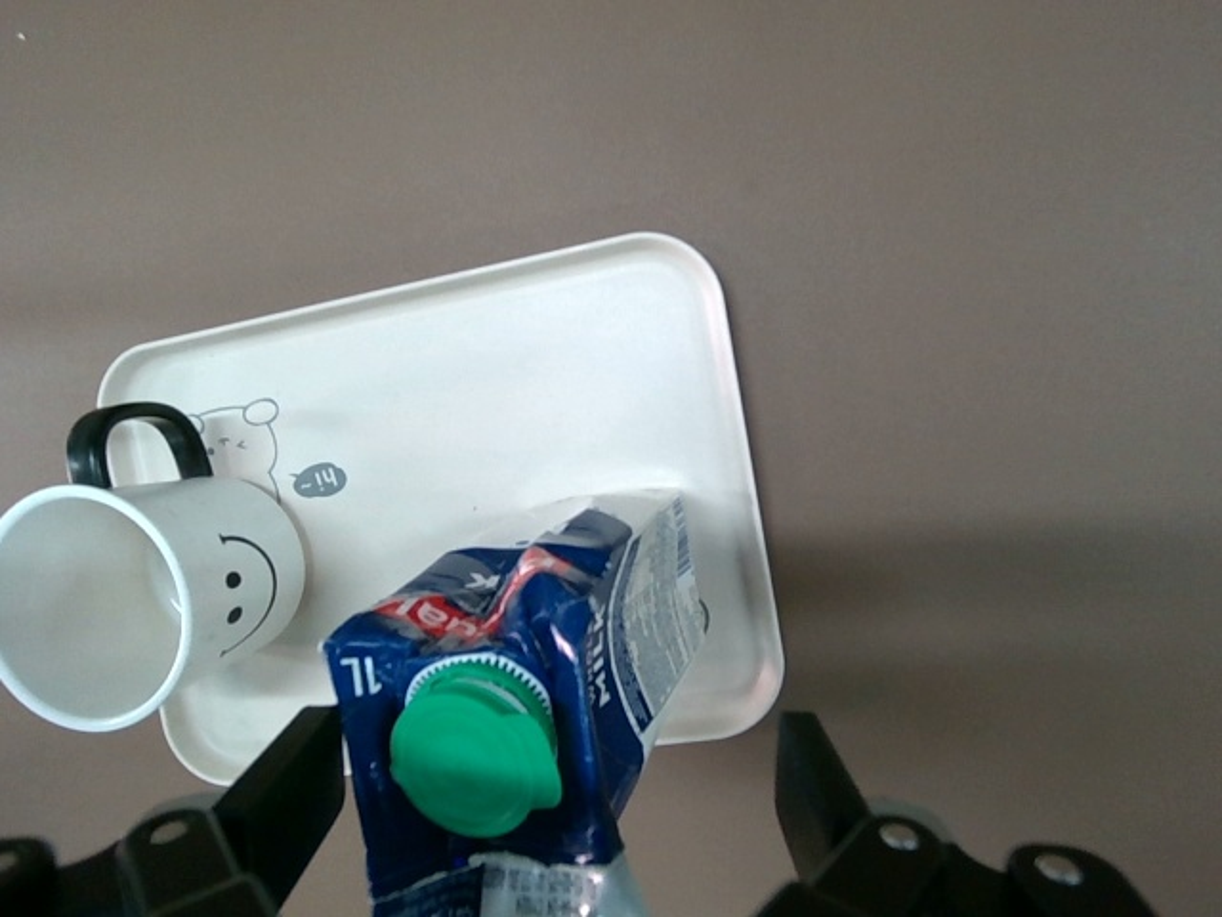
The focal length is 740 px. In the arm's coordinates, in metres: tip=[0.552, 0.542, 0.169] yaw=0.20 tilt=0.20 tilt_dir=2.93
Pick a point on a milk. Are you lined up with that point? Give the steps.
Milk: at (573, 631)
Spot straight below the gripper: (567, 730)
Error right in the picture ≈ 0.005 m
Error up in the picture ≈ 0.025 m
Picture right, in the arm's axes = (cos(yaw), sin(yaw)) = (cos(0.20), sin(0.20)) = (0.980, 0.199)
Picture up, in the arm's axes = (-sin(yaw), cos(yaw)) = (-0.199, 0.980)
Move = error right * picture right + error up * picture up = 0.005 * (0.980, 0.199) + 0.025 * (-0.199, 0.980) = (0.000, 0.025) m
Target = tip + move = (0.552, 0.542) + (0.000, 0.025) = (0.552, 0.567) m
Distance to move = sqrt(0.000^2 + 0.025^2) = 0.025 m
Lined up (within 0.02 m)? 0.025 >= 0.02, so no
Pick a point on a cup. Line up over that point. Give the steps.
Cup: at (144, 602)
Spot straight below the gripper: (567, 730)
Error right in the picture ≈ -0.243 m
Error up in the picture ≈ -0.013 m, ignoring height (the point only appears above the landing spot because of the viewpoint)
Picture right, in the arm's axes = (cos(yaw), sin(yaw)) = (cos(0.20), sin(0.20)) = (0.980, 0.199)
Picture up, in the arm's axes = (-sin(yaw), cos(yaw)) = (-0.199, 0.980)
Move = error right * picture right + error up * picture up = -0.243 * (0.980, 0.199) + (-0.013) * (-0.199, 0.980) = (-0.236, -0.061) m
Target = tip + move = (0.552, 0.542) + (-0.236, -0.061) = (0.316, 0.481) m
Distance to move = sqrt((-0.236)^2 + (-0.061)^2) = 0.244 m
Lined up before moving (within 0.02 m)? 0.244 >= 0.02, so no
